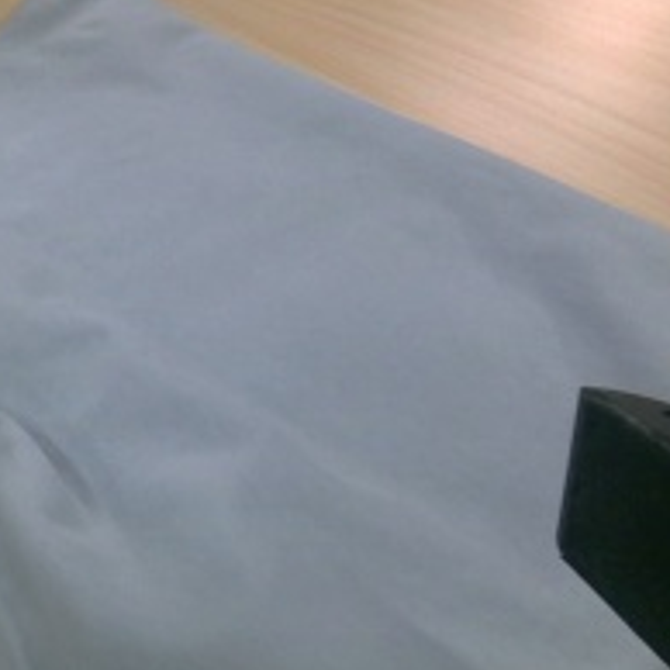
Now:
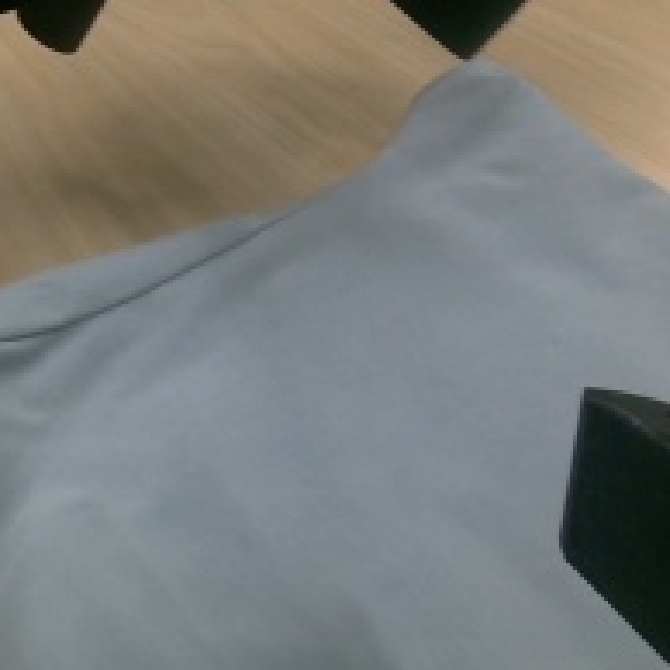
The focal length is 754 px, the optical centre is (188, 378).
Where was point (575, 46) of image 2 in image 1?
out of view
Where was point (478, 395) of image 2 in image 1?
[47, 164]
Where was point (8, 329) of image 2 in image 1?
out of view
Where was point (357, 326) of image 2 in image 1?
out of view
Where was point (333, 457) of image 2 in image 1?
out of view
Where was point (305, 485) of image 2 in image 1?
out of view
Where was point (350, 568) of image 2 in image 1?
out of view
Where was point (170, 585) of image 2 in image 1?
out of view
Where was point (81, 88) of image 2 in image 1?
out of view
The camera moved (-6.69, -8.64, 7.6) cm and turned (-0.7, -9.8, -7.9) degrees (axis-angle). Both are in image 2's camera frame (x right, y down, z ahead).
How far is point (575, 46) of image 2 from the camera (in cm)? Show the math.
In image 1: out of view, so can't triangulate
Depth ≈ 30.9 cm
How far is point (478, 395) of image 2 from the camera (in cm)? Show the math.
In image 1: (47, 164)
Lens distortion: small
With the camera's turn undone = (47, 164) rotated by (0.7, 9.8, 7.9) degrees = (208, 149)
Parallax in x = 208 − 478 = -270 px
Pixels from centre = 208 − 188 = 20 px
Depth = (focal length × move right − pixels from centre × move ahead) ÷ parallax = (754 × (-6.69) − 20 × 7.6) ÷ (-270) = (-5044.26 − 152) ÷ (-270) = -5196.26 ÷ (-270) = 19.2 cm
